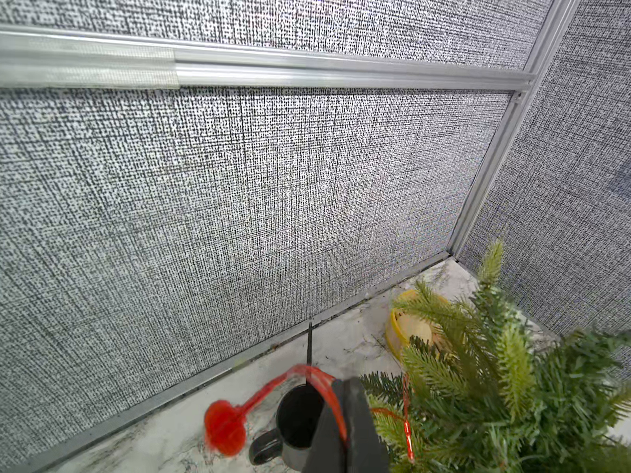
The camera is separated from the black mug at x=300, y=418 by 7.4 cm.
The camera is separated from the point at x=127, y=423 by 44.8 cm.
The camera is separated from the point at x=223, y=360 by 54.6 cm.
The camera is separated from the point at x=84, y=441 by 42.4 cm.
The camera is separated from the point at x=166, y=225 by 36.4 cm.
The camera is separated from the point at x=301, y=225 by 48.3 cm.
